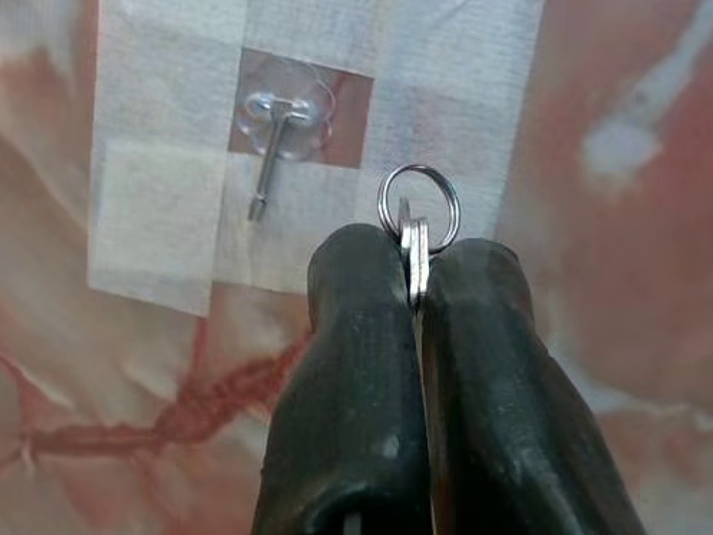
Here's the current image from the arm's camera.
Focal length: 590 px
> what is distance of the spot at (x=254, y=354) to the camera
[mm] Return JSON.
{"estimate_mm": 156}
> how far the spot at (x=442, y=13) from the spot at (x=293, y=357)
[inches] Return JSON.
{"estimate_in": 3.6}
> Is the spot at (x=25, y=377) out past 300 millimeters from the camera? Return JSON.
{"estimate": false}
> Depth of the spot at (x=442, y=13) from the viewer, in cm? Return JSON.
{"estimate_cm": 12.0}
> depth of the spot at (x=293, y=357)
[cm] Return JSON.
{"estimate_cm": 15.5}
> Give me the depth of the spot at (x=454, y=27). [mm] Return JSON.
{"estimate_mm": 121}
